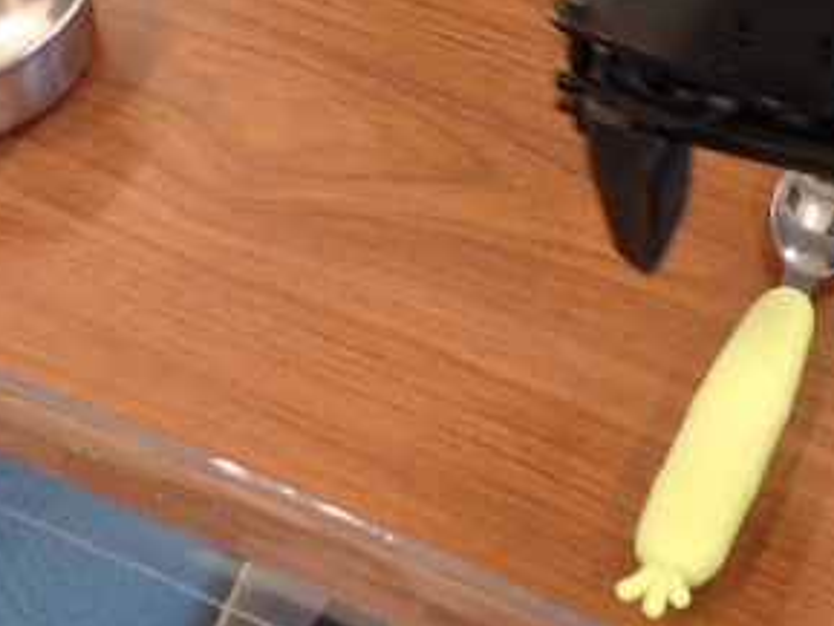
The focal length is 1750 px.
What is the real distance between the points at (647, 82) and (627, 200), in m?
0.03
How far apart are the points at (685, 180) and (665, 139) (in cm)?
4.0
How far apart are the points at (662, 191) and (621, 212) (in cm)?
1.0
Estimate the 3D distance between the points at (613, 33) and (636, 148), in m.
0.03
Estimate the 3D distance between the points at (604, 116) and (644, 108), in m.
0.009
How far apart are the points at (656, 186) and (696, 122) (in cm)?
1.9
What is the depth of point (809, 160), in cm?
36.0
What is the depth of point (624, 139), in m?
0.36
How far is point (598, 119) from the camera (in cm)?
36.3
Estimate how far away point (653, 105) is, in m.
0.37
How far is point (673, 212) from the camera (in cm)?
40.0
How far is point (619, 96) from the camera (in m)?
0.36
